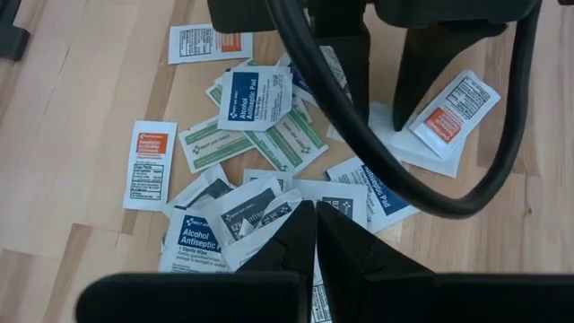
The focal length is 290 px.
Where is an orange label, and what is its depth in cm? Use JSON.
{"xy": [152, 142], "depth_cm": 20.6}
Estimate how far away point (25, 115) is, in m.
0.215
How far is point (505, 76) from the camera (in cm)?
20.3
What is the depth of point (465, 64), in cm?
20.6
